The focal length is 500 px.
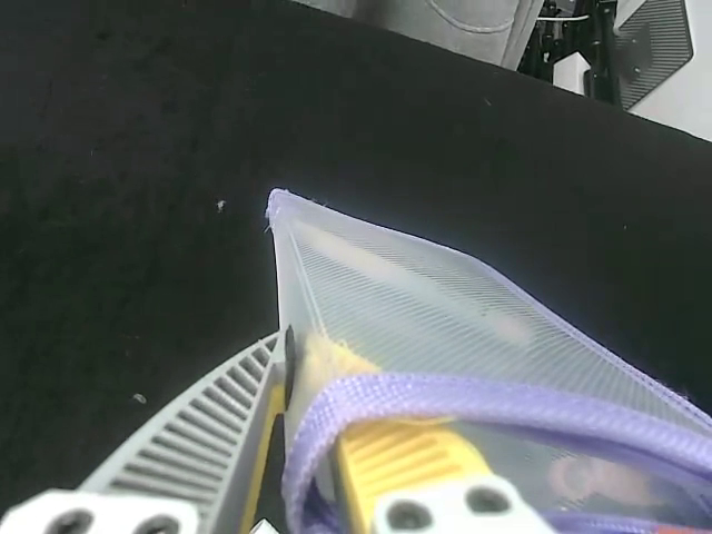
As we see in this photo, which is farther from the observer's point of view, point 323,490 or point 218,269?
point 218,269

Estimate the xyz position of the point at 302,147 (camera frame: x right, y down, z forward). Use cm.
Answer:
(-2.9, -7.8, 35.0)

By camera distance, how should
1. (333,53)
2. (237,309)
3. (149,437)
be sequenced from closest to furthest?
(149,437) → (237,309) → (333,53)

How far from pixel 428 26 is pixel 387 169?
13.78 inches

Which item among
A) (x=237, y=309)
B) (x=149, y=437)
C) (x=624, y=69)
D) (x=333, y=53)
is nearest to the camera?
(x=149, y=437)

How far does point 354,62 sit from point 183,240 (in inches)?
7.42

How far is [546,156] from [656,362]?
0.544ft

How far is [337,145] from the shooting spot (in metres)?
0.356

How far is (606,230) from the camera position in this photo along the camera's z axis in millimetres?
377

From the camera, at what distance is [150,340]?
0.943 feet

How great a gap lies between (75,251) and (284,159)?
0.141 meters

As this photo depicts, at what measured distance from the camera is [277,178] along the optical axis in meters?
0.338

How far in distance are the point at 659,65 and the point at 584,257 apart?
0.817 m

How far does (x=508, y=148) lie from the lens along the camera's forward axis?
384mm

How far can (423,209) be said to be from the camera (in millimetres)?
352

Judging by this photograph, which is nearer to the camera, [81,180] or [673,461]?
[673,461]

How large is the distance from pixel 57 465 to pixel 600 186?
0.400 m

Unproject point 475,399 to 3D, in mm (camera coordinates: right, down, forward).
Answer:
(27, 29, 104)

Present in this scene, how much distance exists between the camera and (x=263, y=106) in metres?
0.355

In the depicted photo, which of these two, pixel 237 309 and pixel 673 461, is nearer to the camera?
pixel 673 461

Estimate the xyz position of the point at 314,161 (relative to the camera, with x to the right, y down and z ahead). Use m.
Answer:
(-0.020, -0.068, 0.348)

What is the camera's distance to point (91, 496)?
76mm

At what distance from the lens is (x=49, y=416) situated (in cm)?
26.5
